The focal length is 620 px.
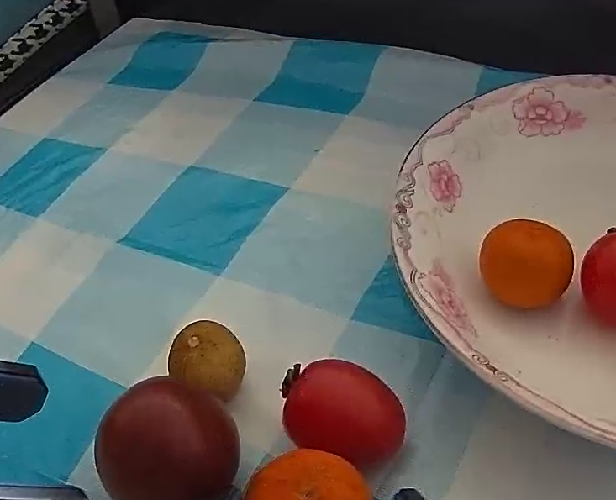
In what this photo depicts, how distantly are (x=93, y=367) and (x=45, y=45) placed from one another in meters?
0.288

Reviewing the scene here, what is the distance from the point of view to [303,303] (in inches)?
8.54

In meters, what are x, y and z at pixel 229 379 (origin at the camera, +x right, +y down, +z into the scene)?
(-0.024, 0.038, 0.183)

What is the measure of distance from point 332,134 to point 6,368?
0.184m

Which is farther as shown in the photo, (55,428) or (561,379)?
(55,428)

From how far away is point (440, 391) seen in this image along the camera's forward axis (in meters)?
0.181

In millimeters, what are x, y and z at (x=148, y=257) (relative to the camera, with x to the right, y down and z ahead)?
(-64, 2, 246)

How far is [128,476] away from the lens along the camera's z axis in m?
0.144

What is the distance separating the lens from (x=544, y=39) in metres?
0.276

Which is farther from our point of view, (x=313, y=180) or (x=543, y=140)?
(x=313, y=180)

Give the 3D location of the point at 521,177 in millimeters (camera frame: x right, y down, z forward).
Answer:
(81, -29, 230)

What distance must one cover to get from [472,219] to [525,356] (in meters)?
0.060

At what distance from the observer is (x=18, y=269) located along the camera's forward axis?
255 mm

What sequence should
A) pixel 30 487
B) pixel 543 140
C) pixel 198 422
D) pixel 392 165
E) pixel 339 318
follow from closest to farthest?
pixel 30 487
pixel 198 422
pixel 339 318
pixel 543 140
pixel 392 165

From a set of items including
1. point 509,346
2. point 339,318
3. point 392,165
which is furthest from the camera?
point 392,165

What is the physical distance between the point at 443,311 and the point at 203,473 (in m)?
0.076

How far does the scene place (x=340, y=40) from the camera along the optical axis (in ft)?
1.123

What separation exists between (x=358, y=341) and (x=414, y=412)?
0.109 feet

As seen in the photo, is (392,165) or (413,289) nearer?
(413,289)

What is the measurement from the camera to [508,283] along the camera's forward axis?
0.181 metres

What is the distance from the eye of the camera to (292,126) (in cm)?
29.7

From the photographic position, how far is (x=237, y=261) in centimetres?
23.7

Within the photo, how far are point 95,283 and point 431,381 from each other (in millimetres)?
138
